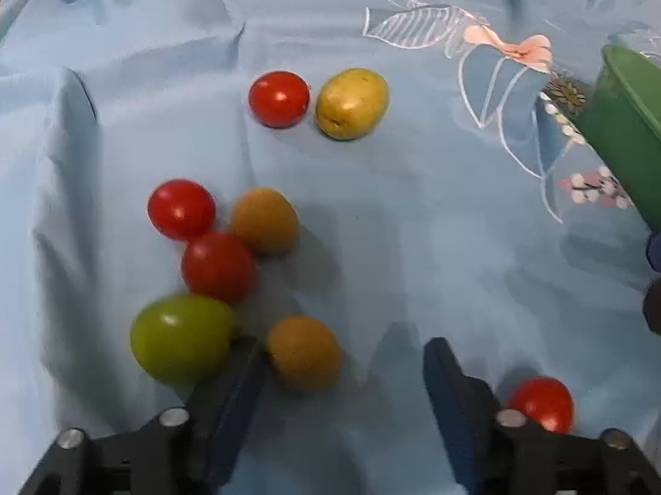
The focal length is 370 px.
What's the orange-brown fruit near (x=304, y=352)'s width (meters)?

Roughly 0.022 meters.

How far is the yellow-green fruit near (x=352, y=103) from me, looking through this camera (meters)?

Around 0.172 meters.

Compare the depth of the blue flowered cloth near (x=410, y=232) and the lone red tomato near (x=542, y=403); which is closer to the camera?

It looks like the lone red tomato is nearer.

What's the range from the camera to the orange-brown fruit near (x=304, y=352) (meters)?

Its depth is about 0.116 meters.

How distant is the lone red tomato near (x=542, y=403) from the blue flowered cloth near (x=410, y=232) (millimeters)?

About 95 millimeters apart.

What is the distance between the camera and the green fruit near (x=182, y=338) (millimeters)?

It's about 103 millimeters away.

